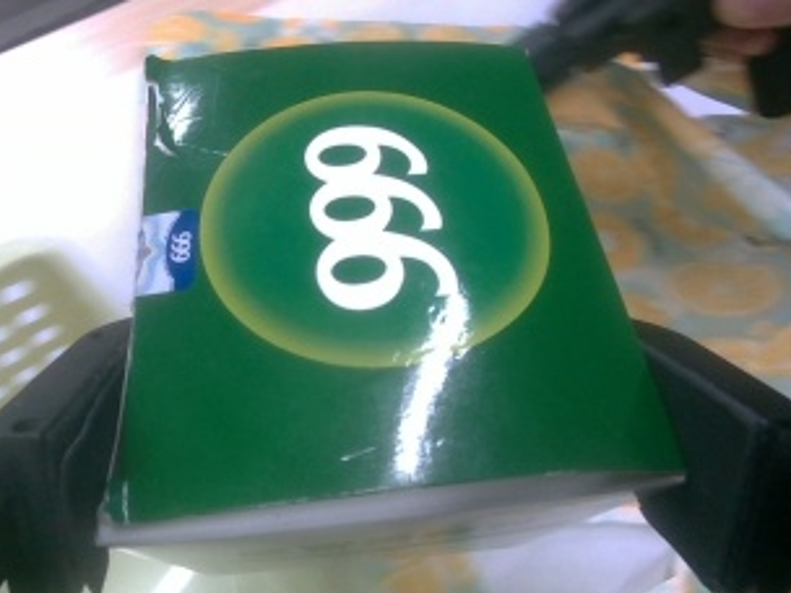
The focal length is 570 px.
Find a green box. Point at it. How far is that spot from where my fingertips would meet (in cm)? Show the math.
Where the fingertips would meet: pixel (368, 349), depth ≈ 11.4 cm
Green box: pixel (391, 396), depth ≈ 6.8 cm
Ahead = object depth - fingertip depth = 6.8 - 11.4 = -4.6 cm
Right of the fingertips ≈ -0.1 cm
Down from the fingertips ≈ 0.3 cm
Distance = √(ahead² + right² + down²) = √((-4.6)² + (-0.1)² + 0.3²) = 4.6 cm
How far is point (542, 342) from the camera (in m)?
0.072
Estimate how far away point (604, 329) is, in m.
0.075
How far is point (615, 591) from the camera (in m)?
0.236
